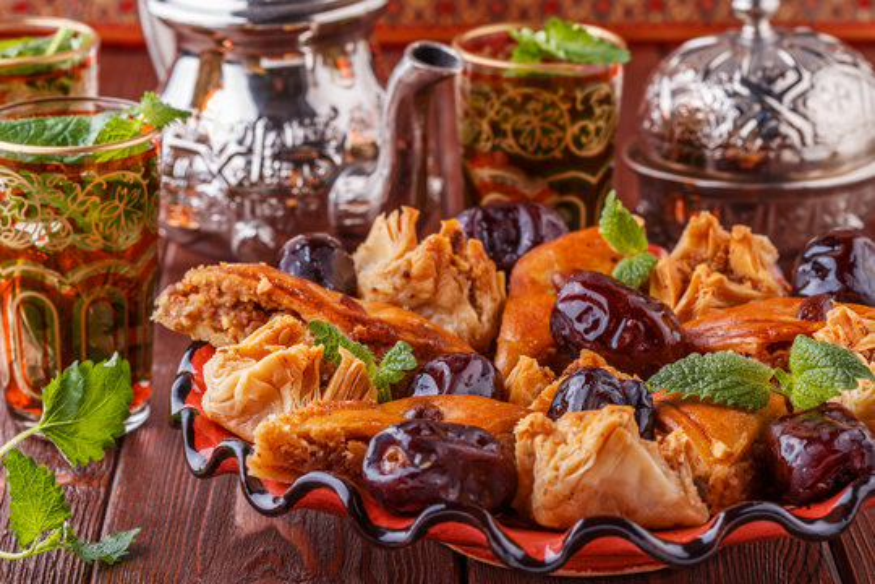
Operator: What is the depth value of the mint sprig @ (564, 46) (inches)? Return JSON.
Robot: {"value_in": 28.1}
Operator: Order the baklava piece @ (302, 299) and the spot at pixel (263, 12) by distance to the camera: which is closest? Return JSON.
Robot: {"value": "baklava piece @ (302, 299)"}
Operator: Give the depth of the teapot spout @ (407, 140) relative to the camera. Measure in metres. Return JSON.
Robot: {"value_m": 0.688}
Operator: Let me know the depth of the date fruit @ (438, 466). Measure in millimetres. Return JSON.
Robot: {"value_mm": 488}
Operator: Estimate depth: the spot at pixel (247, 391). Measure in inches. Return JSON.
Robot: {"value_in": 20.5}
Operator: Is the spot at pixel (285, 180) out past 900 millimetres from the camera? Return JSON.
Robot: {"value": false}
